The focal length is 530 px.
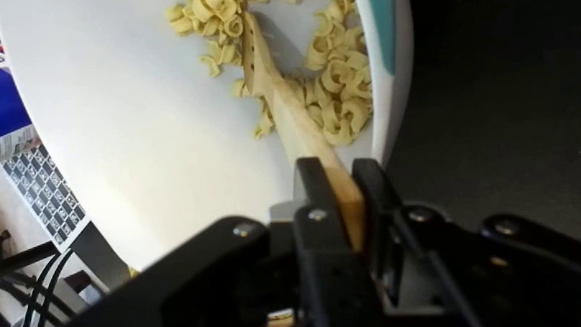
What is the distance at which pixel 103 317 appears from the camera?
0.09 meters

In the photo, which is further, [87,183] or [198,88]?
[198,88]

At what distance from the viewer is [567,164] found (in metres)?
0.32

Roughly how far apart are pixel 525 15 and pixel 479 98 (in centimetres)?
5.7

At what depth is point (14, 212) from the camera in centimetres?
304.1

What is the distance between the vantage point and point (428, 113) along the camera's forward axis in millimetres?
362

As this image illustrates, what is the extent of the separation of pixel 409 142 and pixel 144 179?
7.70 inches

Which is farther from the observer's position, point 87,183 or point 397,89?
point 87,183

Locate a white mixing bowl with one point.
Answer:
[107,31]

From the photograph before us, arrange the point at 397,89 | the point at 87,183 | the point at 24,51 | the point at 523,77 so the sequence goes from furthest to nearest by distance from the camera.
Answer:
1. the point at 87,183
2. the point at 24,51
3. the point at 523,77
4. the point at 397,89

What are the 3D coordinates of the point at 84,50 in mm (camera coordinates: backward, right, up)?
(-371, -150, 82)

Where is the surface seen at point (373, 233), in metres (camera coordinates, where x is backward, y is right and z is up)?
(-0.144, 0.022, -0.019)

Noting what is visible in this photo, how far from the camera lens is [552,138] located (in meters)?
0.32

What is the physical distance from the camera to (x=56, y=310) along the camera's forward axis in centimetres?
132.8

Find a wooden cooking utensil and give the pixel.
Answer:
(299,122)

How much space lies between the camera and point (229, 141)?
41.1 centimetres

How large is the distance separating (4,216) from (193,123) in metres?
3.25

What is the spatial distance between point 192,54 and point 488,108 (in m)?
0.22

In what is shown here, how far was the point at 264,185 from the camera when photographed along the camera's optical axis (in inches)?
15.35
